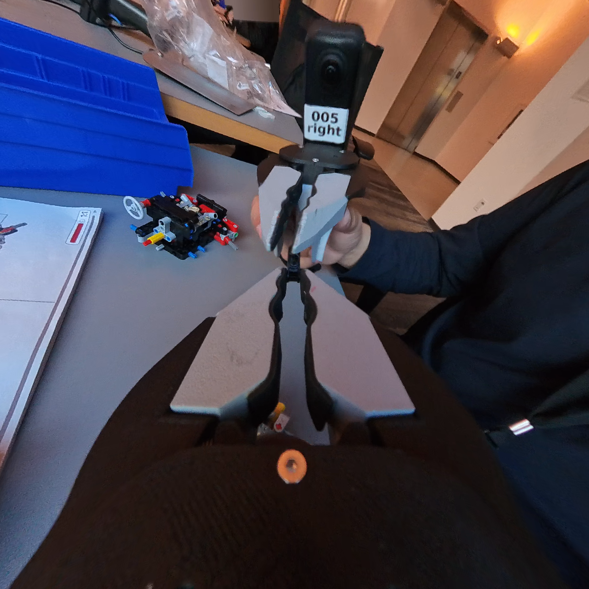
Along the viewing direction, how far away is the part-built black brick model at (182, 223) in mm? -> The camera is 262 millimetres from the part-built black brick model at (182, 223).
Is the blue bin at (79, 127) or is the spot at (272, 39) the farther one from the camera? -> My answer is the spot at (272, 39).
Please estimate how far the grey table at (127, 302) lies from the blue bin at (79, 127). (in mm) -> It comes to 184 millimetres.
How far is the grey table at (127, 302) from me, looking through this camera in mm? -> It's about 228 millimetres away.
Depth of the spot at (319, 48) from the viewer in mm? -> I'd say 180 millimetres.
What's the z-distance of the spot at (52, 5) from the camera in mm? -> Its depth is about 522 millimetres.
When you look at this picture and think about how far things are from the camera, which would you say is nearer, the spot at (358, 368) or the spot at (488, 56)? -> The spot at (358, 368) is in front.
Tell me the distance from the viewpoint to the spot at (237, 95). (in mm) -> 560 millimetres.
